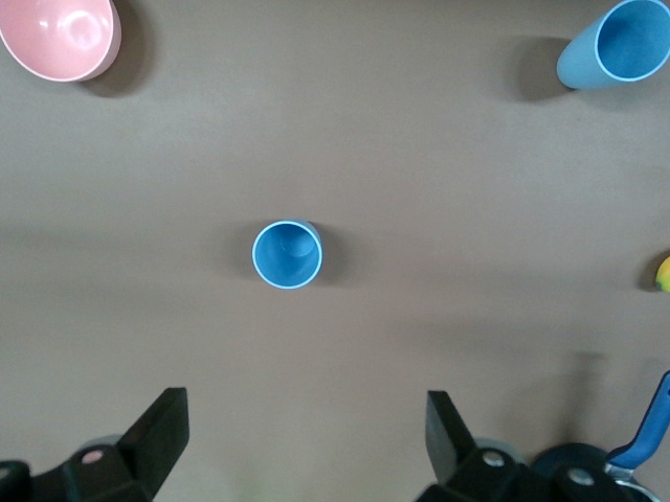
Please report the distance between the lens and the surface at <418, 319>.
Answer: 58.0cm
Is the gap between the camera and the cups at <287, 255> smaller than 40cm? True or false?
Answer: False
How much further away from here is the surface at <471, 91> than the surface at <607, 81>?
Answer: 7.8cm
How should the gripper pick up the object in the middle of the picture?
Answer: Grip it gently by its sides.
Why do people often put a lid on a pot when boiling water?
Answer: A lid traps heat, so the water boils faster.
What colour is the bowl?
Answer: The bowl is pink.
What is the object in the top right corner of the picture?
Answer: A blue cup.
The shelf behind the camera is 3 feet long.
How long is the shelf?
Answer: 3 feet.
